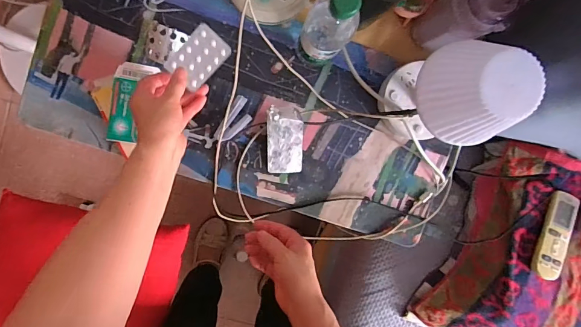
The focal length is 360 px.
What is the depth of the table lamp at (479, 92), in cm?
50.3
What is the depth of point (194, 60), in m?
0.499
